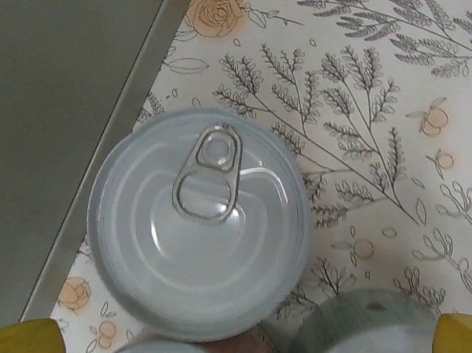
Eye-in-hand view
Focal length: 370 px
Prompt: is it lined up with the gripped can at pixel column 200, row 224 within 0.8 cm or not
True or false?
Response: false

